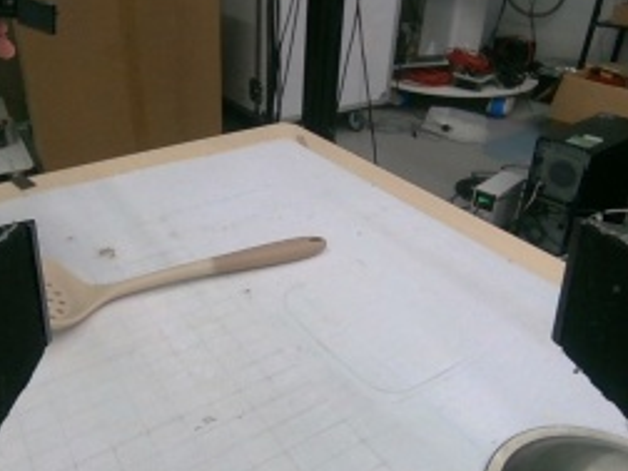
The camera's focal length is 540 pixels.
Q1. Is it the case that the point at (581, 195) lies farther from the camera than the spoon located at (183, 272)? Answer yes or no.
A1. yes

